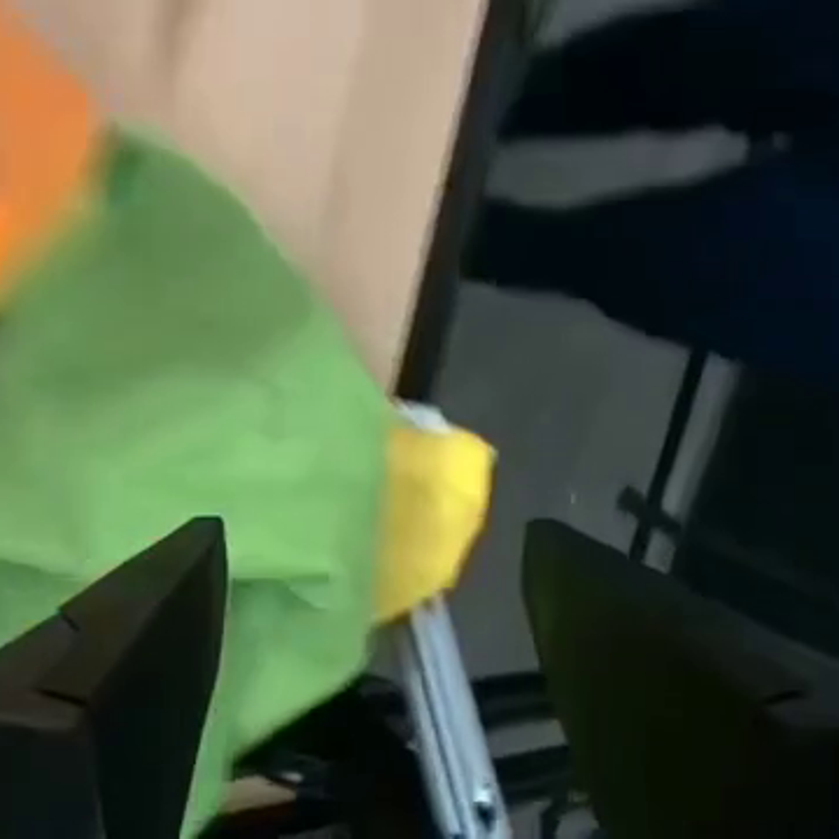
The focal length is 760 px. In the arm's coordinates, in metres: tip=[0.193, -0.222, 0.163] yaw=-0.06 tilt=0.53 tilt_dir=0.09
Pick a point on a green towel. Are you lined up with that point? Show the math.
Green towel: at (157, 397)
Where the gripper would land: (119, 383)
Offset right in the image ≈ 0.010 m
Offset up in the image ≈ -0.004 m
Image right, in the arm's axes = (cos(yaw), sin(yaw)) = (cos(-0.06), sin(-0.06)) = (0.998, -0.060)
Image up, in the arm's axes = (-sin(yaw), cos(yaw)) = (0.060, 0.998)
Move = offset right × image right + offset up × image up = 0.010 × (0.998, -0.060) + (-0.004) × (0.060, 0.998) = (0.010, -0.005) m
New position = tip + move = (0.193, -0.222) + (0.010, -0.005) = (0.203, -0.227) m
Distance to move = √(0.010² + (-0.005)²) = 0.011 m
Lined up (within 0.02 m)? 0.011 < 0.02, so yes
